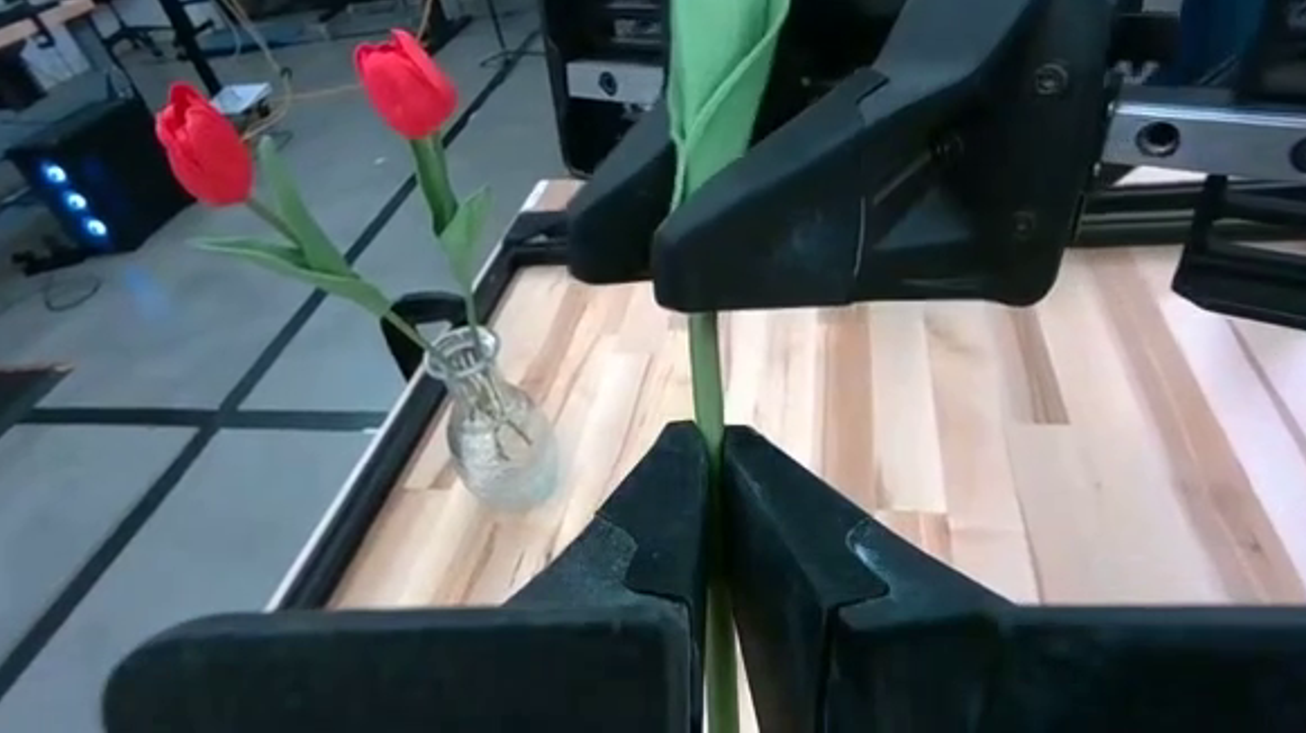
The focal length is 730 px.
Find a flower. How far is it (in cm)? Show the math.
Position in the image: (201, 140)
Edges: (175, 177), (227, 125)
Apparent size = √((227 - 175)² + (177 - 125)²) = 74 px
True size ≈ 3.1 cm
Distance = focal length × true size / apparent size = 730 × 3.1 / 74 = 30.6 cm
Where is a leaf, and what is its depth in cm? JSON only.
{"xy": [320, 252], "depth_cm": 35.7}
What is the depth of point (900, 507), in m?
0.474
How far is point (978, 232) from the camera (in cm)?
12.7
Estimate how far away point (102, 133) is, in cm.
287.7
